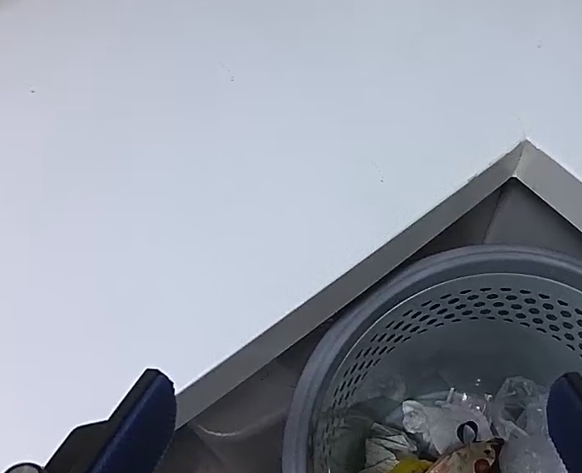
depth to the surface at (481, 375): 436 millimeters.
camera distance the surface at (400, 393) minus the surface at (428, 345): 68 millimeters.
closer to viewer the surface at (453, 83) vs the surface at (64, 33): The surface at (453, 83).
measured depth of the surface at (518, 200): 314 millimeters.
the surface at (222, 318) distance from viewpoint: 235 millimeters.
